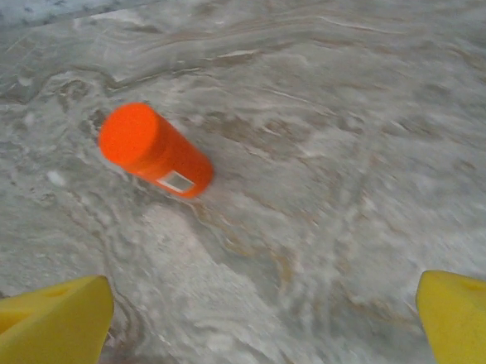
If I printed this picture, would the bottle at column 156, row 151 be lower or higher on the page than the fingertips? Higher
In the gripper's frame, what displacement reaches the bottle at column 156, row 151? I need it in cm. left by 7.9 / down by 2.2 / forward by 15.5
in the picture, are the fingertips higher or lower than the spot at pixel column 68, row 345 Higher
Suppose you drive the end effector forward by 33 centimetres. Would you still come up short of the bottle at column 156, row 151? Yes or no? No
